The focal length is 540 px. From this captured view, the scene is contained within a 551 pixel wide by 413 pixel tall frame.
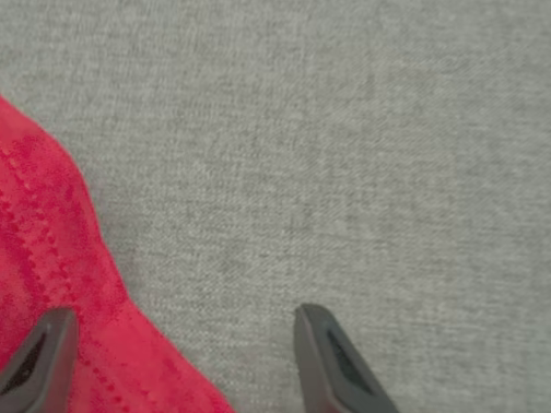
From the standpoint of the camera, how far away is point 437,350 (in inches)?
4.45

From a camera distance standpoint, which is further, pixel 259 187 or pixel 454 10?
pixel 454 10

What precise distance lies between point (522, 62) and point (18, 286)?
0.138m

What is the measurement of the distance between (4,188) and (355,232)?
0.247 ft

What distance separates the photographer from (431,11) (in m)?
0.167

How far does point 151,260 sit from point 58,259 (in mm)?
22

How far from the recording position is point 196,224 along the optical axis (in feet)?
0.403

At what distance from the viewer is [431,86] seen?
0.150 metres

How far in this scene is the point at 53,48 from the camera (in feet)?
0.493

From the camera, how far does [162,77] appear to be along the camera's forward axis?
146 millimetres

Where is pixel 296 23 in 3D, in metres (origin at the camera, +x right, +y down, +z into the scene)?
(0.005, -0.050, 0.160)

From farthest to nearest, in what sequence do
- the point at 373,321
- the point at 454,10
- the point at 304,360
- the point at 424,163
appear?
the point at 454,10 > the point at 424,163 > the point at 373,321 > the point at 304,360

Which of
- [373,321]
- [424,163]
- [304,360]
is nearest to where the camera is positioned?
[304,360]

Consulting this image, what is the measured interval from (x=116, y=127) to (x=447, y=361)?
0.094 meters

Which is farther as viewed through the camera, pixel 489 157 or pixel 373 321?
pixel 489 157

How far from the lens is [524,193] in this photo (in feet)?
0.442

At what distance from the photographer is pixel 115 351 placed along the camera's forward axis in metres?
0.102

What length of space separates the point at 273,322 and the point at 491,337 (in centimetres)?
4.4

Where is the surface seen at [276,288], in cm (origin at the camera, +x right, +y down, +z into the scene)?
(0.0, 1.8, 11.6)

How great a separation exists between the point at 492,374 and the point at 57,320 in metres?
0.085

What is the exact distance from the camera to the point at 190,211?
12.5cm

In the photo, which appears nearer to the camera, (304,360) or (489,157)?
(304,360)

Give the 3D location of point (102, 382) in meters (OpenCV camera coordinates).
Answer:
(-0.033, 0.034, 0.097)
